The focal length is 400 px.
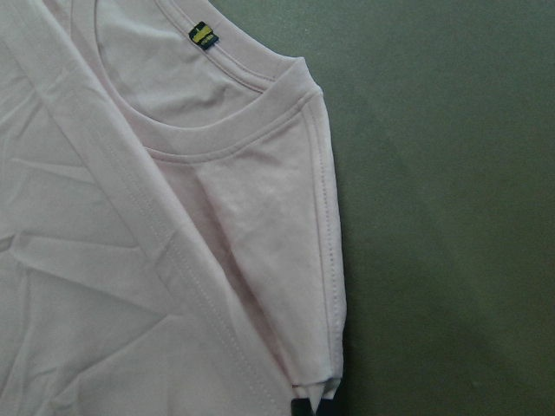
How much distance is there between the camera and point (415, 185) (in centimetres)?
20.1

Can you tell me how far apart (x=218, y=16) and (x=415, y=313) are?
7.83 inches

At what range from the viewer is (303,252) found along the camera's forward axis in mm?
195

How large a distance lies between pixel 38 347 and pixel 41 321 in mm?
14

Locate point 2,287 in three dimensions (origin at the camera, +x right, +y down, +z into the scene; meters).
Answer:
(-0.162, 0.047, 0.234)

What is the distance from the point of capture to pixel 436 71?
21.1cm

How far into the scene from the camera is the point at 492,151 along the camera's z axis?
0.200m

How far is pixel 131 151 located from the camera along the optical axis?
0.741 feet

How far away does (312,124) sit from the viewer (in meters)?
0.213

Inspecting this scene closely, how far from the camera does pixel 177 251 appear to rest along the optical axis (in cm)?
20.5

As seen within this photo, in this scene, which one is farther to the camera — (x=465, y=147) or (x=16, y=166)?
(x=16, y=166)

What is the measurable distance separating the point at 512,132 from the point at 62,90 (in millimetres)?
256

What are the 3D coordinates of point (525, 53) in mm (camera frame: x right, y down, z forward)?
(128, -79, 206)

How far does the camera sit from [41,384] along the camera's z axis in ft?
0.701

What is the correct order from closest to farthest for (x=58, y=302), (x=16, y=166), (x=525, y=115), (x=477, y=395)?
(x=477, y=395), (x=525, y=115), (x=58, y=302), (x=16, y=166)

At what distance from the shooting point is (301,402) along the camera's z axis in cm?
16.5

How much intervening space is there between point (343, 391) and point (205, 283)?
84 mm

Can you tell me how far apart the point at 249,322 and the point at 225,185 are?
0.076 m

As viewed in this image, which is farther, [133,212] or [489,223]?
[133,212]

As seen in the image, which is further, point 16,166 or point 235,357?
point 16,166

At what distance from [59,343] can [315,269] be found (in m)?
0.147

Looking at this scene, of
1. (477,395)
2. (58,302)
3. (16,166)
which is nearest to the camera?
(477,395)

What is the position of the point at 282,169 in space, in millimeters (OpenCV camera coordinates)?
(2, -20, 213)
